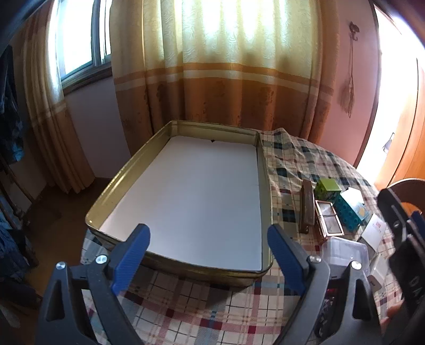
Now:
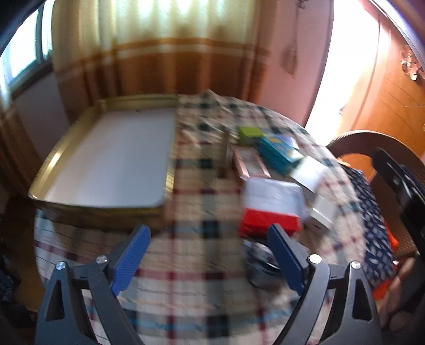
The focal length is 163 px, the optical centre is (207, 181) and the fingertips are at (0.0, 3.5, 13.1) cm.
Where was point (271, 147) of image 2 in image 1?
[347, 204]
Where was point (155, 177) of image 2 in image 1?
[250, 227]
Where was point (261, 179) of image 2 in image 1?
[339, 239]
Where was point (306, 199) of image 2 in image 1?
[370, 258]
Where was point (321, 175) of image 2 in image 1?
[381, 233]
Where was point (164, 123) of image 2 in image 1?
[245, 161]
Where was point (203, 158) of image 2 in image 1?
[284, 208]
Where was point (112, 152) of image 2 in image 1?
[188, 186]
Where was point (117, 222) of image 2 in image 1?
[207, 277]
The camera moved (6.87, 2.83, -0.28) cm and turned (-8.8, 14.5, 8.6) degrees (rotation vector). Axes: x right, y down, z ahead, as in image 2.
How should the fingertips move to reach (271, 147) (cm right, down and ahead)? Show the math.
Same point in image 1: (347, 204)
Lens distortion: too large to triangulate
Estimated depth ≈ 24.2 cm
Right of the camera ≈ 10.2 cm
Down from the camera ≈ -5.5 cm
Offset = (right, down, depth) − fingertips = (10.2, -5.5, 24.2) − (0.0, 3.5, 13.1) = (10.2, -9.0, 11.1) cm
Would closing now pinch that exact spot? no
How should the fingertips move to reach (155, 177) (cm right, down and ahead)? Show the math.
Same point in image 1: (250, 227)
Lens distortion: too large to triangulate
Estimated depth ≈ 21.5 cm
Right of the camera ≈ -7.2 cm
Down from the camera ≈ -0.6 cm
Offset = (right, down, depth) − fingertips = (-7.2, -0.6, 21.5) − (0.0, 3.5, 13.1) = (-7.2, -4.1, 8.4) cm
Would closing now pinch that exact spot? no
